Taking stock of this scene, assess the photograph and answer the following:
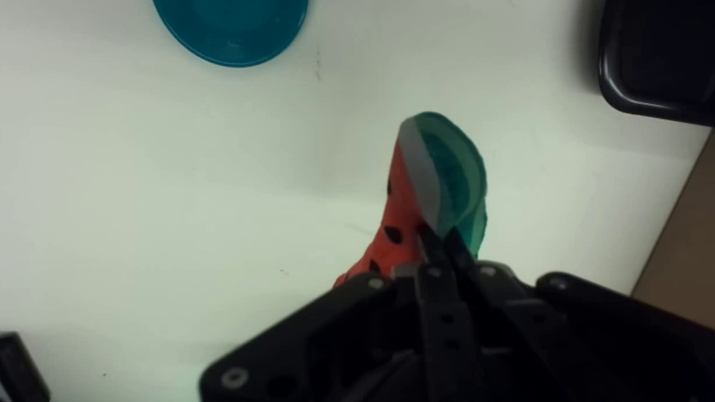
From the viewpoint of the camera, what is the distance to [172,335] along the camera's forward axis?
1.204ft

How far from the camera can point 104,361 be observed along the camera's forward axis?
36.8cm

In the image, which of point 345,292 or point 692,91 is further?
point 692,91

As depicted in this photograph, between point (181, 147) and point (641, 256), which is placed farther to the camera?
point (641, 256)

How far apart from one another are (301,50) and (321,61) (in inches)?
0.62

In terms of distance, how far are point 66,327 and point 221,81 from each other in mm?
245

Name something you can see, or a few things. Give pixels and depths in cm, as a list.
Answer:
- tray (661,55): 32.2 cm

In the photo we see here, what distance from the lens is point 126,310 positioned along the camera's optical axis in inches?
13.90

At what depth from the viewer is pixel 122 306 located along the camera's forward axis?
351 mm

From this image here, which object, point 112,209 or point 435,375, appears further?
point 112,209

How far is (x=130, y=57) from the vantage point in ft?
0.94

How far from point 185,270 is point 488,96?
0.907 feet

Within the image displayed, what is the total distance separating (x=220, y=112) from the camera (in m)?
0.31

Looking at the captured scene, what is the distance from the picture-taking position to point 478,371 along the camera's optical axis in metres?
0.08

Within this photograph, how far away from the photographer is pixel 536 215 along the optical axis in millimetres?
366

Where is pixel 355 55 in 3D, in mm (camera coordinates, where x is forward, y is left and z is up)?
(302, 1, 104)

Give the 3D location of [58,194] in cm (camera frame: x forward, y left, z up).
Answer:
(31.2, 22.0, 0.4)

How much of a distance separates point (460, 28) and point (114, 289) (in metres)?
0.34
